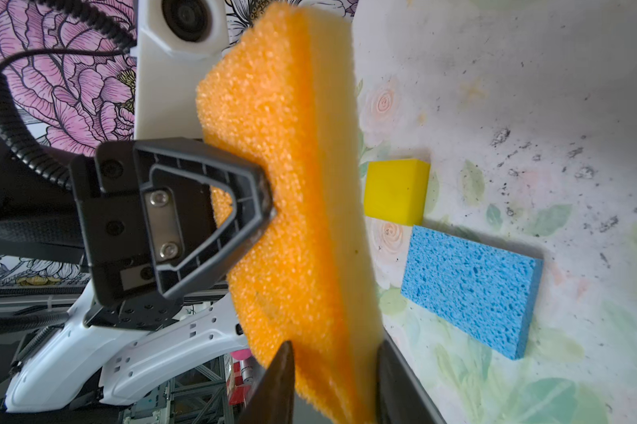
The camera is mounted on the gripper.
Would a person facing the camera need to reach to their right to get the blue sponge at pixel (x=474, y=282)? No.
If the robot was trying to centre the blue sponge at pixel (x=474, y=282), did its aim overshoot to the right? No.
